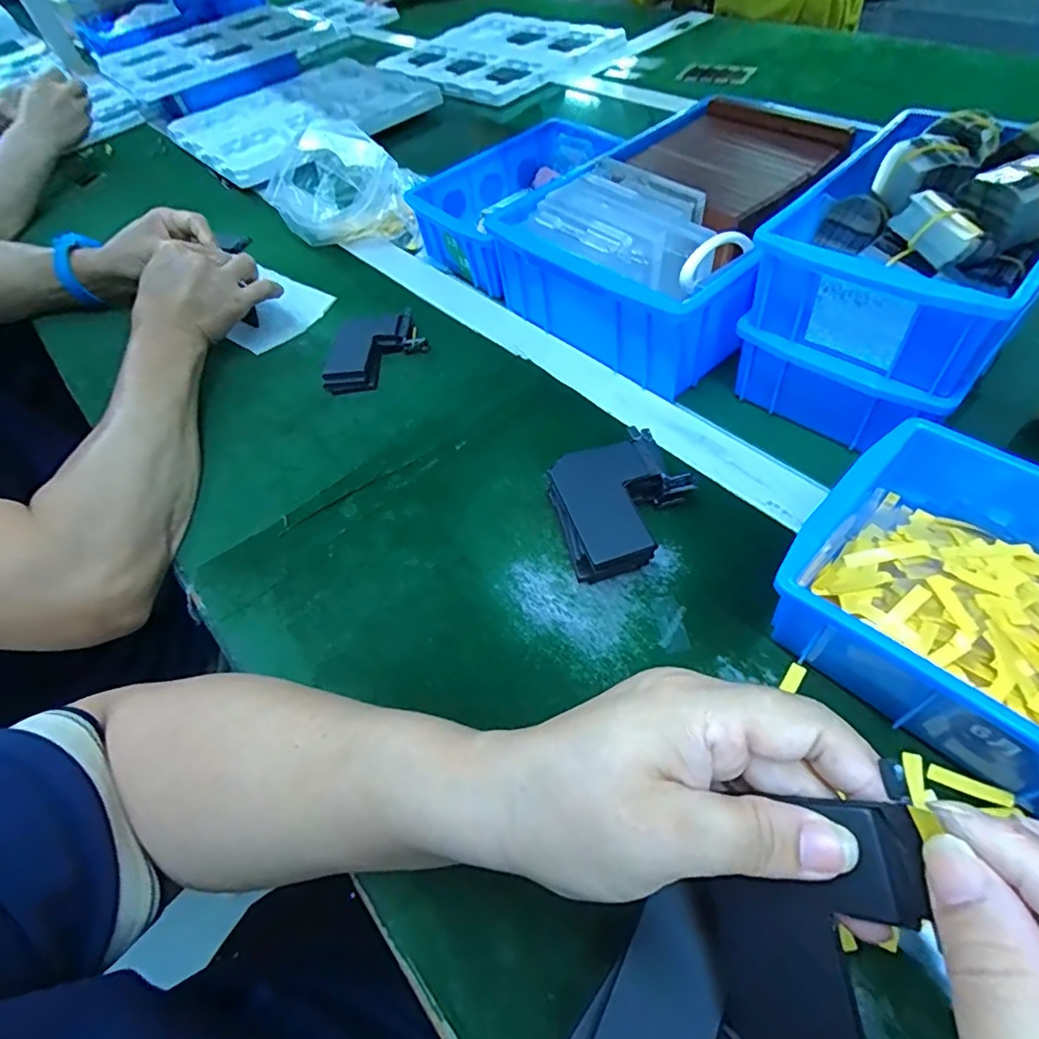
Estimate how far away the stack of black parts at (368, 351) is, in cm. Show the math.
Opposite edges: (324, 363), (429, 347)
Real size ≈ 8.9 cm
Size in the image = √((429 − 324)² + (363 − 347)²) = 106 px
Focal length ≈ 570 px
Depth = focal length × real size ÷ size in the image = 570 × 8.9 ÷ 106 = 47.9 cm
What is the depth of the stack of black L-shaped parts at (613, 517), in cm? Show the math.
Opposite edges: (560, 524), (693, 479)
Real size ≈ 8.6 cm
Size in the image = √((693 − 560)² + (524 − 479)²) = 140 px
Depth = focal length × real size ÷ size in the image = 570 × 8.6 ÷ 140 = 35.0 cm
